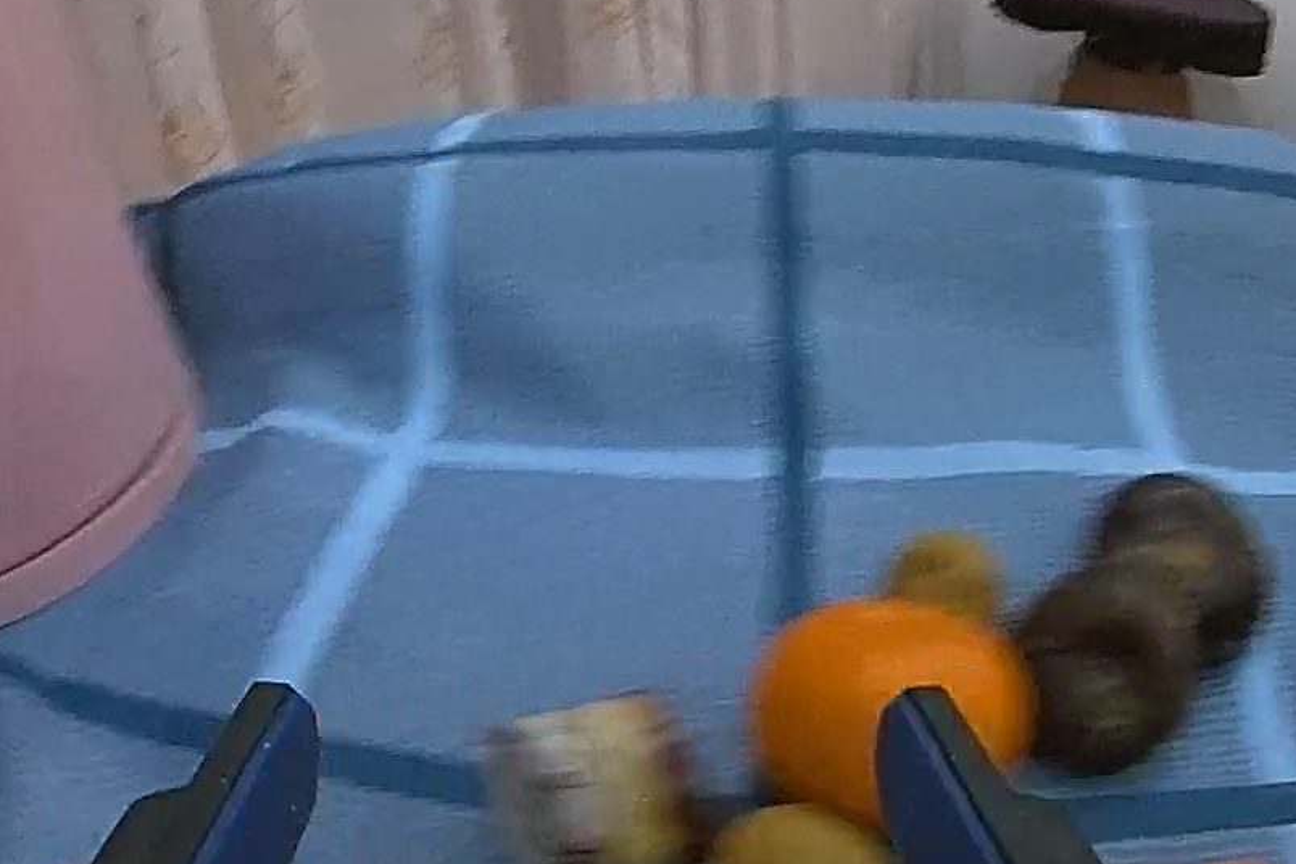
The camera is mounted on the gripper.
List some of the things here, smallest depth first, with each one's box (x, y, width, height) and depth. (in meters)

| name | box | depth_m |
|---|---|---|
| orange fruit | [748, 598, 287, 234] | 0.153 |
| brown round object | [1016, 551, 183, 224] | 0.161 |
| brown round object | [1093, 472, 180, 199] | 0.179 |
| brown round object | [882, 530, 121, 95] | 0.187 |

